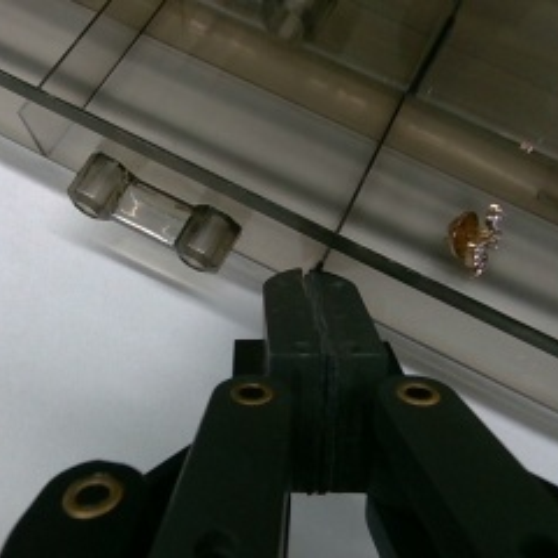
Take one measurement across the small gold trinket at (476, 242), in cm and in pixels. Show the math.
Real size ≈ 1.6 cm
Opposite edges: (476, 215), (476, 275)
Apparent size = 275 − 215 = 60 px
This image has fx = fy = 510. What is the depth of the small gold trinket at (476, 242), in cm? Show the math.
Depth = focal length × real size ÷ apparent size = 510 × 1.6 ÷ 60 = 13.6 cm
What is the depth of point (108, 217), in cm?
9.6
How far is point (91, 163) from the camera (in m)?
0.09
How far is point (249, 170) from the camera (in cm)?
13.0
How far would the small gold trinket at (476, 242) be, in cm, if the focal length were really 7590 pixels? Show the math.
Depth = focal length × real size ÷ apparent size = 7590 × 1.6 ÷ 60 = 202.4 cm
